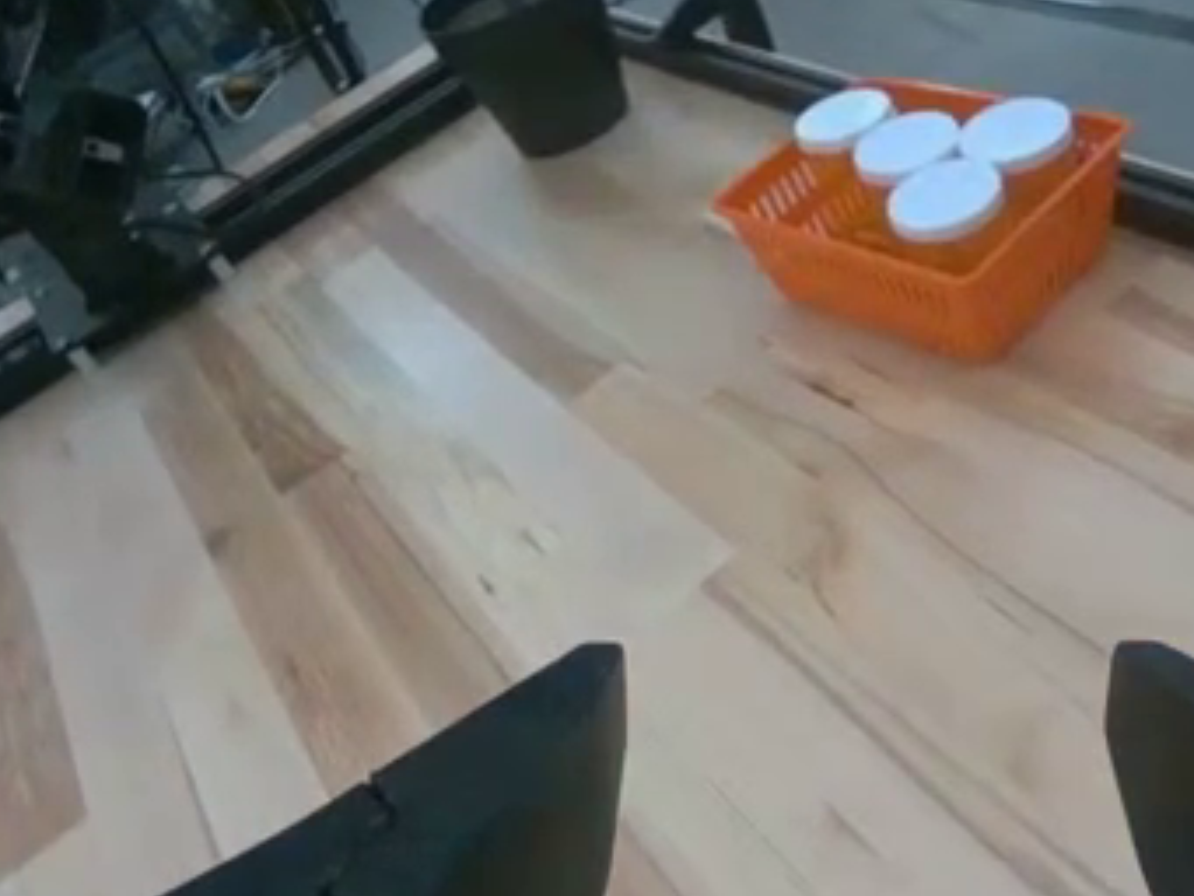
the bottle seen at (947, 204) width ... 4 cm
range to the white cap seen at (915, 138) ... 47 cm
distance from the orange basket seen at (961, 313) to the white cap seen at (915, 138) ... 8 cm
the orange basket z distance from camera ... 44 cm
